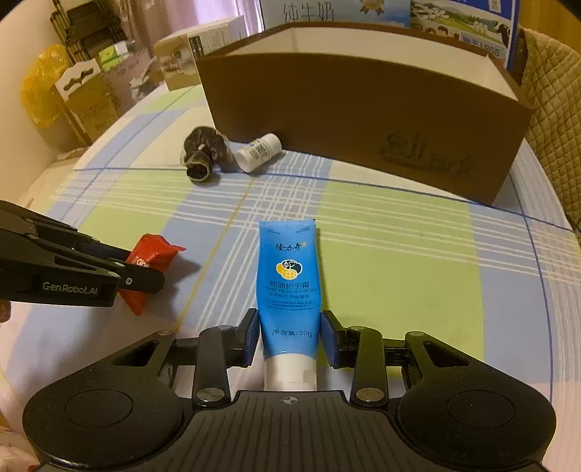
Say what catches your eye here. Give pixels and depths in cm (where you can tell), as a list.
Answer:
- blue hand cream tube (289,269): 15.3 cm
- yellow bag (40,87)
- packet (160,251): 17.9 cm

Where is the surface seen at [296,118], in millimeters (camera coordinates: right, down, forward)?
(7, -147, 276)

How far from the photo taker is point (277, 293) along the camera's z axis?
0.14 m

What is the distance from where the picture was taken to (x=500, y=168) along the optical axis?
0.642 feet

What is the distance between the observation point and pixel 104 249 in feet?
0.59

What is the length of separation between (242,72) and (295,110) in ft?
0.25

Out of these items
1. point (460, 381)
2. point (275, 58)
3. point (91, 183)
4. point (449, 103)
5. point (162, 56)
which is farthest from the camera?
point (162, 56)

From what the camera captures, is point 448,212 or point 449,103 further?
point 448,212

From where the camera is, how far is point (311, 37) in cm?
38.6

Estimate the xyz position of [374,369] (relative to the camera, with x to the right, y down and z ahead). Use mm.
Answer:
(24, 33, 68)

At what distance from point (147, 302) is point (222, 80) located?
257 mm

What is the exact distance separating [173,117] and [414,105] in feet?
1.42

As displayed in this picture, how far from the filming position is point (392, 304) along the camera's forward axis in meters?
0.20

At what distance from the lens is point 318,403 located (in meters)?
0.06

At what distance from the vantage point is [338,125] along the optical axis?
0.26 m

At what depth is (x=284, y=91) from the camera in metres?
0.25

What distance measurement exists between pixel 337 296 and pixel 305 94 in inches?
7.83

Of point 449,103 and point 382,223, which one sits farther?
point 382,223
